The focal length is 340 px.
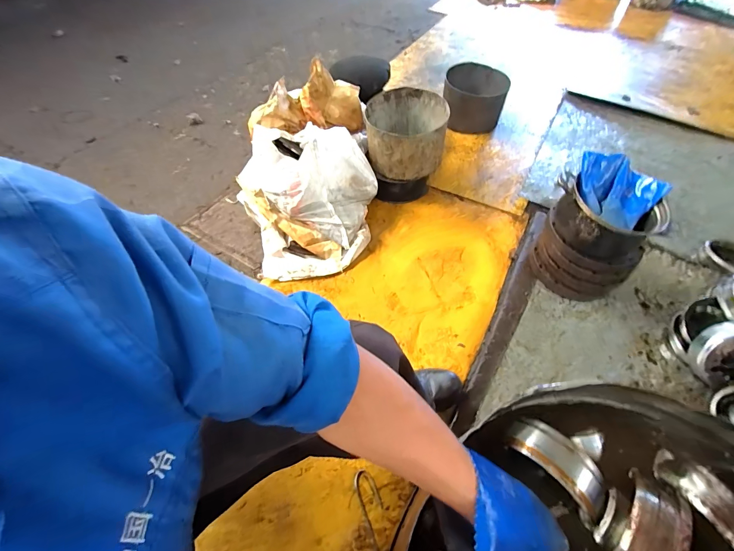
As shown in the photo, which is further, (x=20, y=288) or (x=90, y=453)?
(x=90, y=453)

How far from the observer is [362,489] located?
2.552 feet

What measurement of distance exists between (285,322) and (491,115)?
156.1cm

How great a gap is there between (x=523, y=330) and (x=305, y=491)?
0.693m

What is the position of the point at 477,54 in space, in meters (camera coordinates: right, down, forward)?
(0.688, -1.382, 2.118)

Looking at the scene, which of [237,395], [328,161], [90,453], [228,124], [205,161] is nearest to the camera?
[90,453]

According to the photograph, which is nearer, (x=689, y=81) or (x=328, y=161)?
(x=328, y=161)

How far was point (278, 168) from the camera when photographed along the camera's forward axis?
42.76 inches

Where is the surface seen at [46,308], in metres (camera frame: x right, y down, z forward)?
(-0.140, 0.014, 0.148)

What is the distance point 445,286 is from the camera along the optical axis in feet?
3.597

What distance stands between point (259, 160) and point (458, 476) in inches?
41.21

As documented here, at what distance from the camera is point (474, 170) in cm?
142.7

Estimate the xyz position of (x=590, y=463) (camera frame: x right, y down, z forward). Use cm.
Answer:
(30.4, 25.5, 46.1)

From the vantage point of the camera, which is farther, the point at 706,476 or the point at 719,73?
the point at 719,73

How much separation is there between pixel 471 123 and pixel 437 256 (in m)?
0.758

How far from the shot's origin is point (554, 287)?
1.015m

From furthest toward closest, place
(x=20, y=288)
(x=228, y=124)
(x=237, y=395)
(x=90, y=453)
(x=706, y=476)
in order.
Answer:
(x=228, y=124) > (x=706, y=476) > (x=237, y=395) > (x=90, y=453) > (x=20, y=288)

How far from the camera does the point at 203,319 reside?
0.211 meters

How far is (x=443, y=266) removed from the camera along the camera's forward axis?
3.737 ft

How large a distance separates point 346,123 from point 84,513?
131.6cm

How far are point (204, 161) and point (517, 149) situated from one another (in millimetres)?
1368

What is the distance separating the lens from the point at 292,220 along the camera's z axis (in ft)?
3.638

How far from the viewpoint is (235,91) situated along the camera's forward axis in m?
1.828
